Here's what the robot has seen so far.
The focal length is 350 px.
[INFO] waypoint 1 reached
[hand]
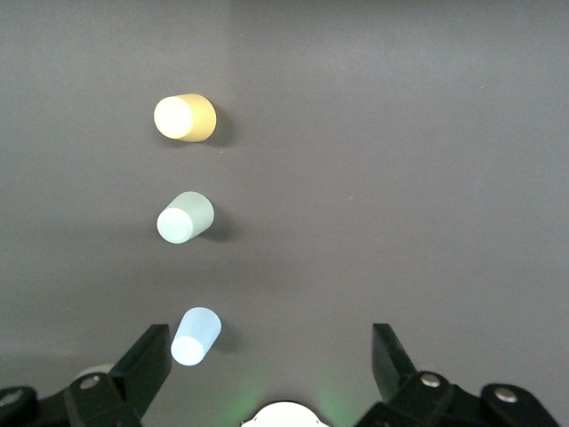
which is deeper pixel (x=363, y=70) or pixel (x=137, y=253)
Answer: pixel (x=137, y=253)
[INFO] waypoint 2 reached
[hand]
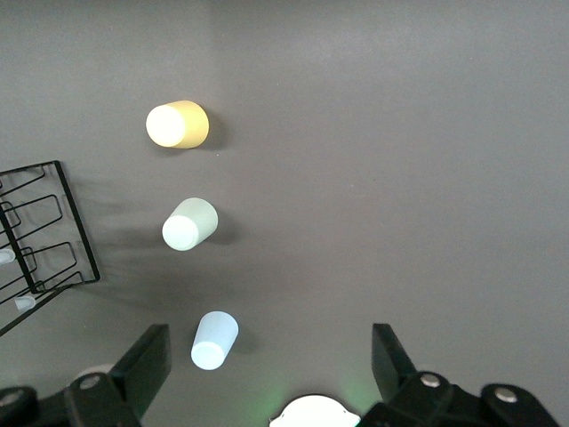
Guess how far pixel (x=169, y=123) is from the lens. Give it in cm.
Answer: 47.6
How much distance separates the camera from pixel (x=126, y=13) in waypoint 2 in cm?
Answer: 51.8
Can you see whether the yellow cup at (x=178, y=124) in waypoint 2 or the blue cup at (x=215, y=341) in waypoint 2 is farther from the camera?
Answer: blue cup
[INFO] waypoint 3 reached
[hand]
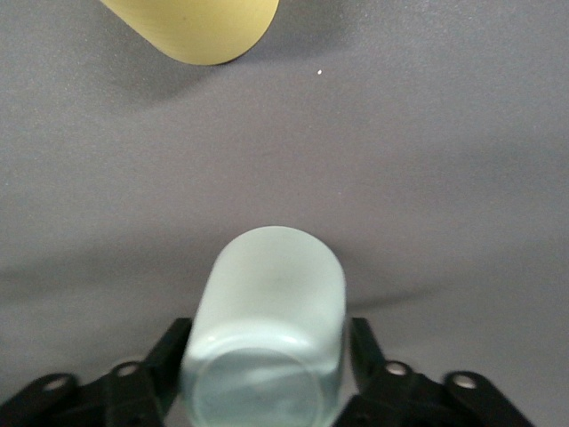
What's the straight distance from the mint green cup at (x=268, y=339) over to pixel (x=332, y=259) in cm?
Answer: 7.6
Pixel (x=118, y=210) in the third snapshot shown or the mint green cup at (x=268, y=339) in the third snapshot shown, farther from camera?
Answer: pixel (x=118, y=210) in the third snapshot shown
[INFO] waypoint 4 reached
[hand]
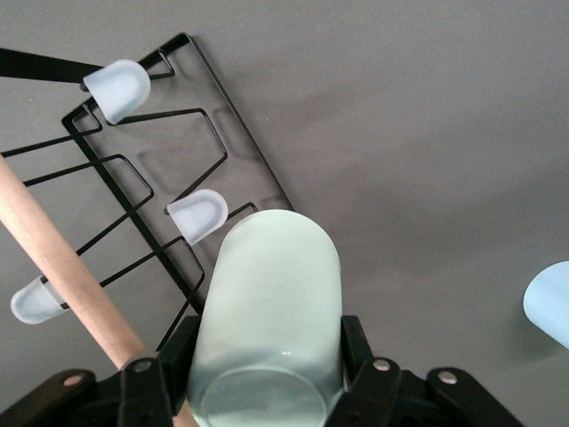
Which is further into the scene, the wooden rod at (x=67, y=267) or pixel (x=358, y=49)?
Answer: pixel (x=358, y=49)
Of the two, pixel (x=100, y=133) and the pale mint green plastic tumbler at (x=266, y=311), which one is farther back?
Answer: pixel (x=100, y=133)
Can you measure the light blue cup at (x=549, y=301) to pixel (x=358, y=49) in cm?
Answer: 27.5
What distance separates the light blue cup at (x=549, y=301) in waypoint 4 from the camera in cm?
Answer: 30.3
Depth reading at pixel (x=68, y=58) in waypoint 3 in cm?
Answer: 17.0
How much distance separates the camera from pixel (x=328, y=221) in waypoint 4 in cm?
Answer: 31.5
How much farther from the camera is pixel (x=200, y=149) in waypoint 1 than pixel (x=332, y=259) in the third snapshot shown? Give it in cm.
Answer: 39.4
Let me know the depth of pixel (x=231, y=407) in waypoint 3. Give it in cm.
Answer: 11.8
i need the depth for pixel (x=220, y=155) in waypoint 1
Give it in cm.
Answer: 57.4
